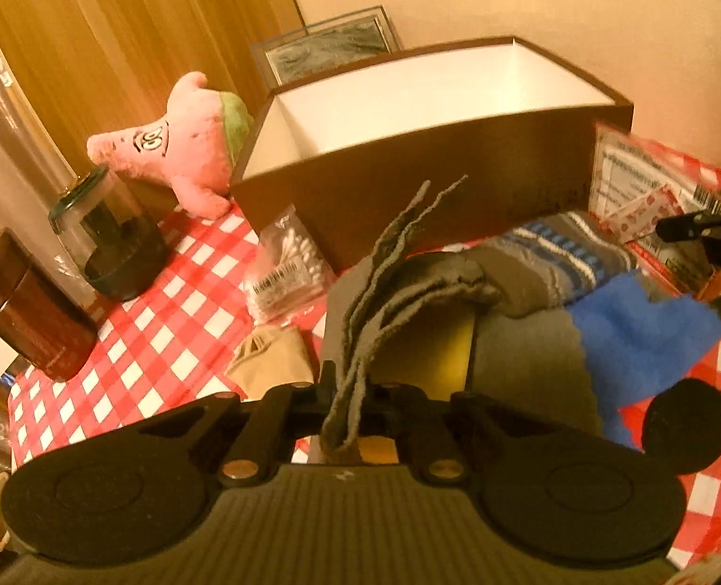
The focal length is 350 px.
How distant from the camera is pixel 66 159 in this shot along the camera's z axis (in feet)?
1.090

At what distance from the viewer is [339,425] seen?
9.7 cm

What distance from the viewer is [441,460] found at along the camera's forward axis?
6.4cm

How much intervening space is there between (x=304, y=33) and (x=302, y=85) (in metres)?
0.126

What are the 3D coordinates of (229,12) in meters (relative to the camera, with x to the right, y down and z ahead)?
(-0.213, -0.469, 0.416)

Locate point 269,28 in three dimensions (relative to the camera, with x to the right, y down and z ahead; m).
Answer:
(-0.159, -0.475, 0.487)

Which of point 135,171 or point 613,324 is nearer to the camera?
point 613,324

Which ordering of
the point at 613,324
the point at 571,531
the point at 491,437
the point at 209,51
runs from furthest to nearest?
1. the point at 209,51
2. the point at 613,324
3. the point at 491,437
4. the point at 571,531

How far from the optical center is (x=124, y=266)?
352mm

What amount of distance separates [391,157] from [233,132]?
28.4cm

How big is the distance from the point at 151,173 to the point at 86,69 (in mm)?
200

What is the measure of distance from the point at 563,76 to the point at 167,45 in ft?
1.762

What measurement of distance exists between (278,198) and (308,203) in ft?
0.076

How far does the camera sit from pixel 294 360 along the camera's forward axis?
247 mm

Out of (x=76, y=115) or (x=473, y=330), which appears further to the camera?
(x=76, y=115)

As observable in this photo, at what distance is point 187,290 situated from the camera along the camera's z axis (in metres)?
0.367

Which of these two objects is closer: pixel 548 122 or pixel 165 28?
pixel 548 122

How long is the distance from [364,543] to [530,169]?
0.899 ft

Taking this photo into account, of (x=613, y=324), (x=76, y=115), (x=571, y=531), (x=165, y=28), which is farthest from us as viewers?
(x=165, y=28)

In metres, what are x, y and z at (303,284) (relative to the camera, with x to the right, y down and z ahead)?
(-0.047, -0.007, 0.286)

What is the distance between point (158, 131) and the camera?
37.7 cm

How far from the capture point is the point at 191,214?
46.9 cm

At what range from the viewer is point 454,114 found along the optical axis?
432 millimetres
